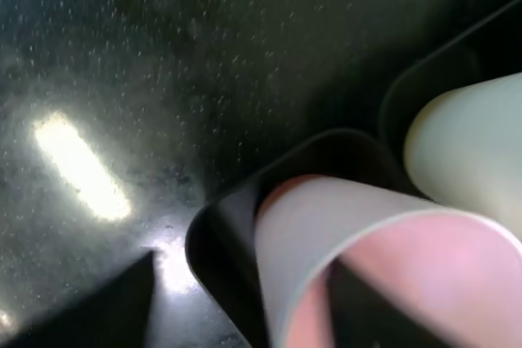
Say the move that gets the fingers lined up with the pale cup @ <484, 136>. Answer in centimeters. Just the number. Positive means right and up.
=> [+8.5, +4.0]
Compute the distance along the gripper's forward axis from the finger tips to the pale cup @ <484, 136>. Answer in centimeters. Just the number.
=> 3.5
